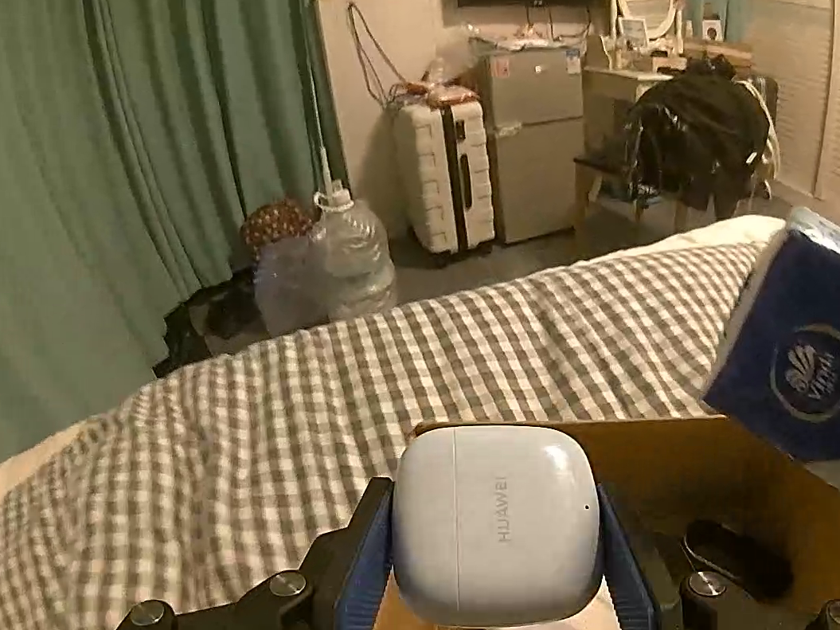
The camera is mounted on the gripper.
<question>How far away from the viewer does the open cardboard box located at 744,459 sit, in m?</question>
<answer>0.237</answer>
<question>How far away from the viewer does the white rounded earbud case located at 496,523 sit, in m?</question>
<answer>0.095</answer>
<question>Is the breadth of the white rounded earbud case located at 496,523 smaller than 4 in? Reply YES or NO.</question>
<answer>YES</answer>
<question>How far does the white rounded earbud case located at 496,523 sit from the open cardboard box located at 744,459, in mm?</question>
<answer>196</answer>
